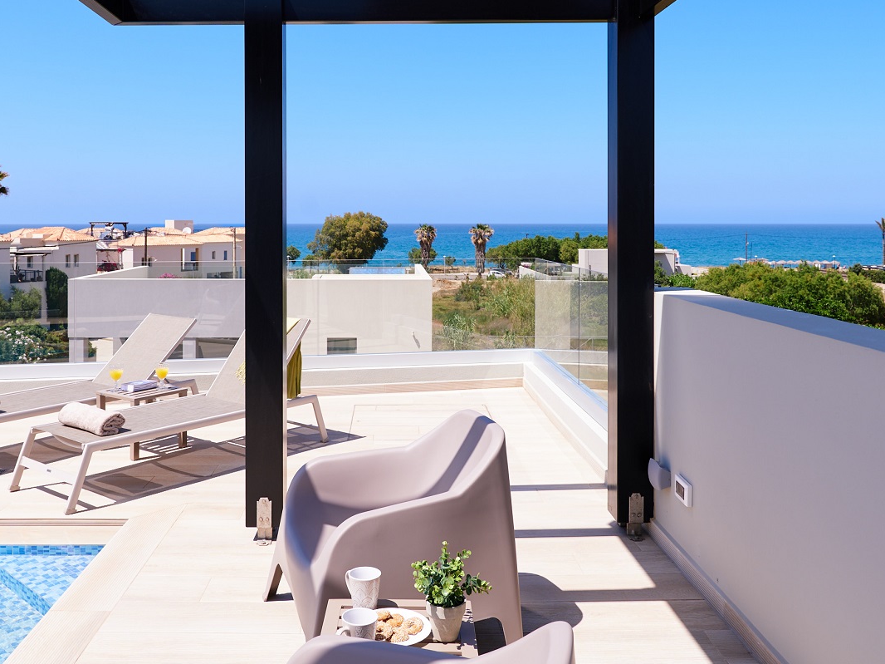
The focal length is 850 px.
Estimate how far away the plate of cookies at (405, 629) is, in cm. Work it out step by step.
Endpoints: (376, 626), (431, 626)
Physical size ≈ 14.6 cm
Size in pixels = 431 − 376 = 55 px
Depth = focal length × physical size / size in pixels = 850 × 14.6 / 55 = 225.6 cm
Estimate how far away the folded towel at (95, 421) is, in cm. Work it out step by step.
Endpoints: (59, 410), (121, 427)
Physical size ≈ 37.7 cm
Size in pixels = √((121 − 59)² + (427 − 410)²) = 64 px
Depth = focal length × physical size / size in pixels = 850 × 37.7 / 64 = 500.7 cm
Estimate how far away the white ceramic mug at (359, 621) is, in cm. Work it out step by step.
Endpoints: (339, 620), (377, 620)
Physical size ≈ 9.4 cm
Size in pixels = 377 − 339 = 38 px
Depth = focal length × physical size / size in pixels = 850 × 9.4 / 38 = 210.3 cm
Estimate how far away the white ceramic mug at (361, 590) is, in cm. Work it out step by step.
Endpoints: (364, 566), (363, 608)
Physical size ≈ 11.6 cm
Size in pixels = √((364 − 363)² + (608 − 566)²) = 42 px
Depth = focal length × physical size / size in pixels = 850 × 11.6 / 42 = 234.8 cm
